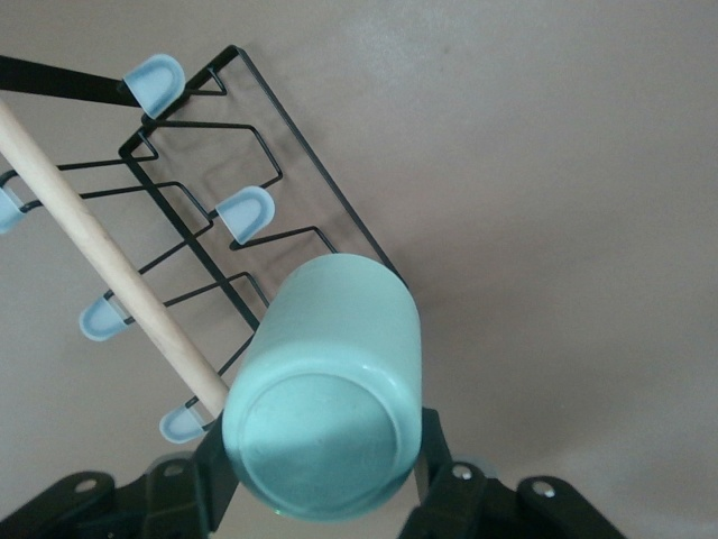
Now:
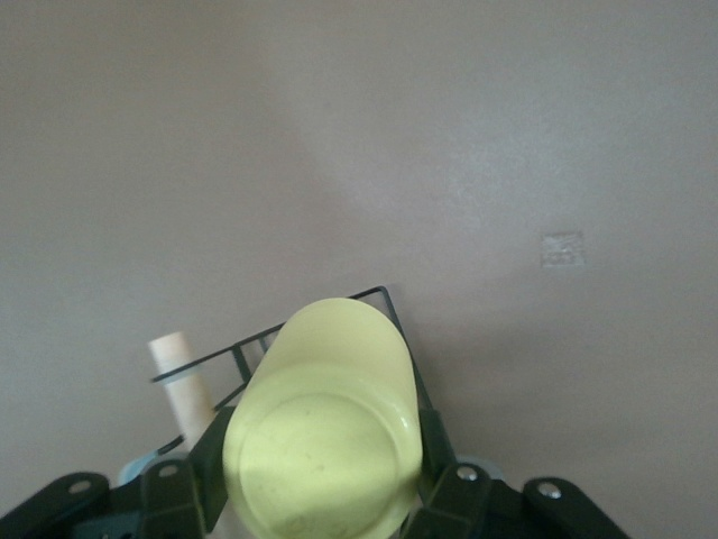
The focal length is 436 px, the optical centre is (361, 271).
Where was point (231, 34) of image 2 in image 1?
out of view
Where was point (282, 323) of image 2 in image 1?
[156, 120]
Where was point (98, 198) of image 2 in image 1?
out of view
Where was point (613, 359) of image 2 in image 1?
[468, 60]
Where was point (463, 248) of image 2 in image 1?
out of view
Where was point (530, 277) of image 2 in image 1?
out of view
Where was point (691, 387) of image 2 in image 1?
[545, 66]
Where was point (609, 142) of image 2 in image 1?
out of view
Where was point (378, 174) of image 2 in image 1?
out of view
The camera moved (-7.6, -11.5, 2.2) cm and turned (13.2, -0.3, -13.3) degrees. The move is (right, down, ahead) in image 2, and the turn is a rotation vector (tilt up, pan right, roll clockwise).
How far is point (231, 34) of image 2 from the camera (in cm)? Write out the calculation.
In image 1: out of view, so can't triangulate
Depth ~ 34.7 cm
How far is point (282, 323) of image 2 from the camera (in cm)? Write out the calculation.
In image 1: (156, 120)
Lens distortion: small
Without the rotation = (156, 120) rotated by (-13.2, 0.3, 13.3) degrees = (198, 186)
Shift in y = 186 - 323 = -137 px
Pixels from centre = 186 - 271 = -85 px
Depth = (focal length * move down - pixels from centre * move ahead) / shift = (436 * (-11.5) - (-85) * 2.2) / (-137) = (-5014 - (-187)) / (-137) = -4827 / (-137) = 35.2 cm
